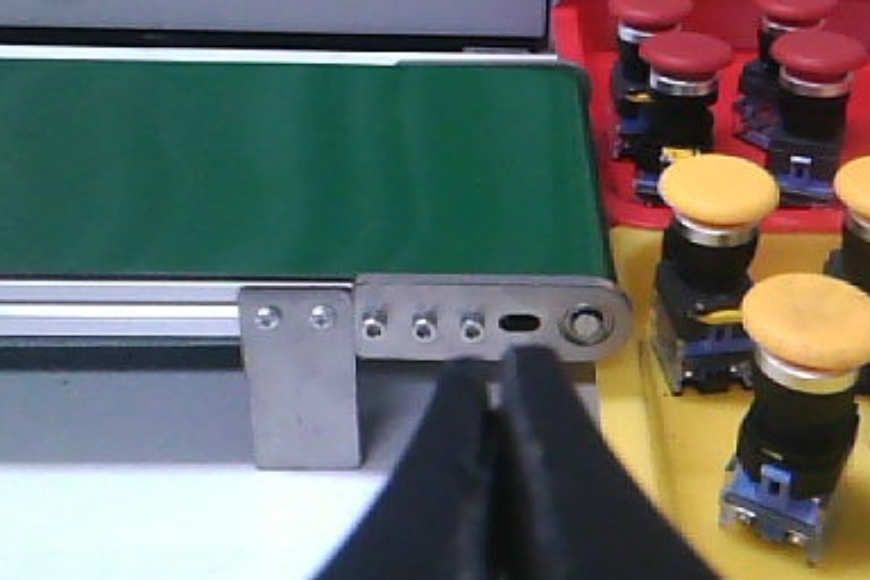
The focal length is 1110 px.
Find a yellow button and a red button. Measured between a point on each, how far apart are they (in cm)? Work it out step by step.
Yellow button: at (812, 320), depth ≈ 29.7 cm
Red button: at (646, 7), depth ≈ 49.7 cm
Offset in the image plane ≈ 10.7 cm
Depth offset = 49.7 - 29.7 = 20.0 cm
Total distance = √(offset in the image plane² + depth offset²) = √(10.7² + 20.0²) = 22.7 cm
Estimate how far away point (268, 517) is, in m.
0.333
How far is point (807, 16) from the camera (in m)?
0.496
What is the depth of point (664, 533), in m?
0.079
